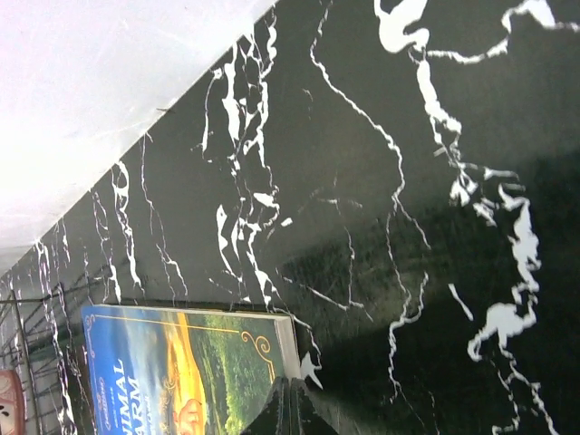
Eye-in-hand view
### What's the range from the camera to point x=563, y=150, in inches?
3.1

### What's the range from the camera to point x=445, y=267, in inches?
3.8

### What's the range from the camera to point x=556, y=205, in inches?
3.2

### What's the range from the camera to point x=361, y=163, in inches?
4.5

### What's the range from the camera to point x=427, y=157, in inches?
3.9

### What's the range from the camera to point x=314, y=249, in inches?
5.0

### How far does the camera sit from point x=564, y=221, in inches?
3.1

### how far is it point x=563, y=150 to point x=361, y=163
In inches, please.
2.1

